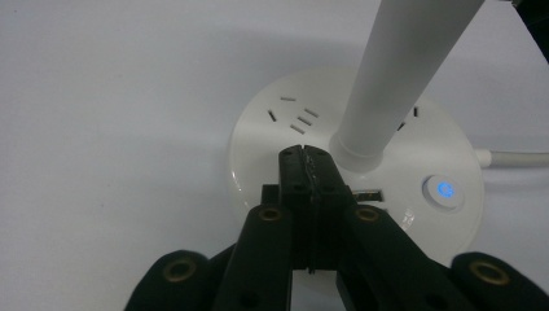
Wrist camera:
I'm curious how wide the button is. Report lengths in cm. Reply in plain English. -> That'd be about 1.7 cm.
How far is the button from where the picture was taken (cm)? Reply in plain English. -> Approximately 11.9 cm.
